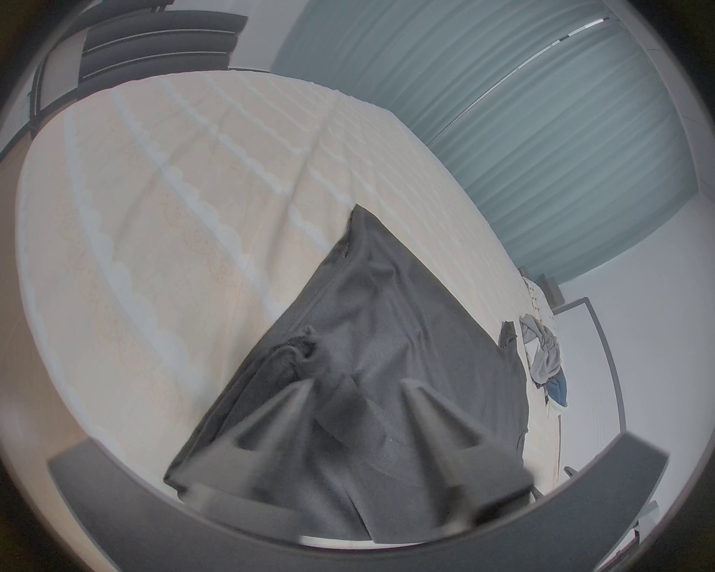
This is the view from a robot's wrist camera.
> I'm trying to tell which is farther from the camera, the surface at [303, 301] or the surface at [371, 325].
the surface at [371, 325]
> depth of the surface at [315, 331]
about 0.13 m
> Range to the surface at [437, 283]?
about 0.25 m
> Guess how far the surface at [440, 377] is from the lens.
about 0.16 m
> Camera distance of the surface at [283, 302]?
about 0.13 m
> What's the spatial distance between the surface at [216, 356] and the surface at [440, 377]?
about 0.18 m
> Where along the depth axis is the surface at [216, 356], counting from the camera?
about 0.09 m
